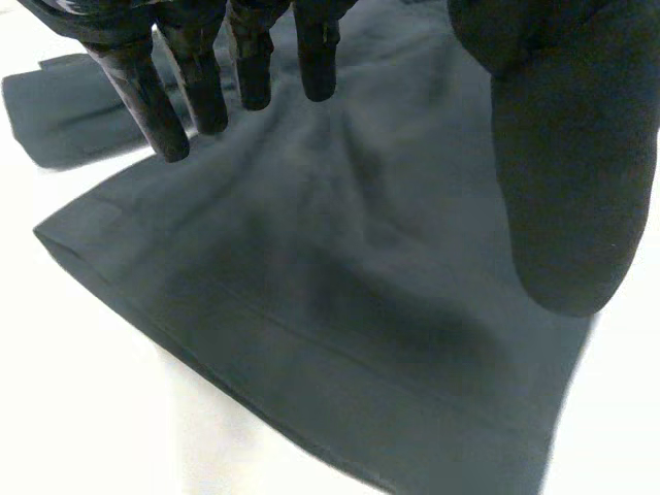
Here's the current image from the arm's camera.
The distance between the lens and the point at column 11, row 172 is 28.3 centimeters.
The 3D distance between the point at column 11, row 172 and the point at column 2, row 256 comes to 8.3 centimeters.
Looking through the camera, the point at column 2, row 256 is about 23.5 centimeters away.
